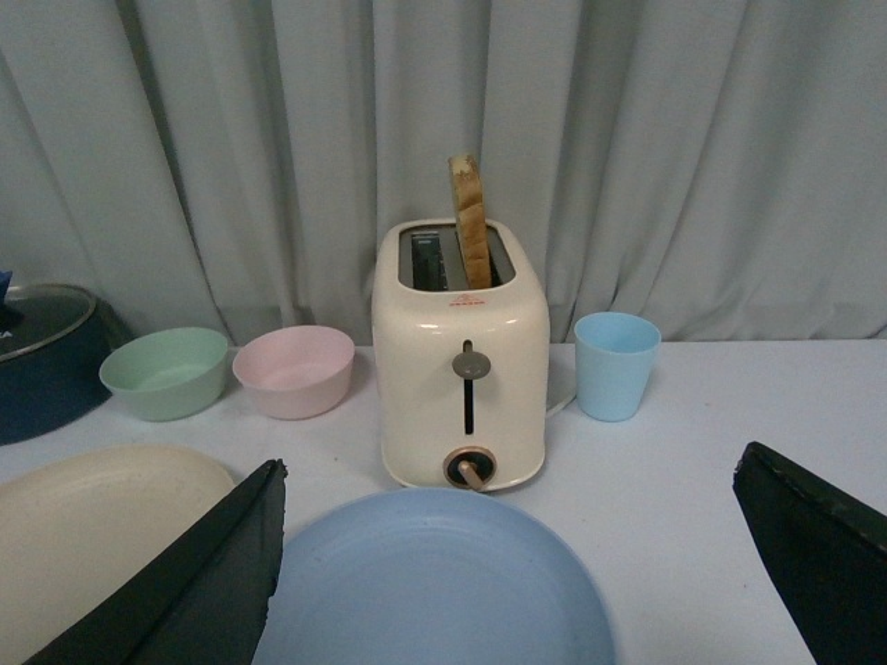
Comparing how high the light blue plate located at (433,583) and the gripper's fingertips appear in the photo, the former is lower.
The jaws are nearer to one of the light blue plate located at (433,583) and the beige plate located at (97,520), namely the light blue plate.
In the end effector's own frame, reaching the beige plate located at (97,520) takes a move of 0.280 m to the left, 0.267 m down and 0.223 m forward.
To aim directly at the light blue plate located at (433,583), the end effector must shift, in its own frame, down.
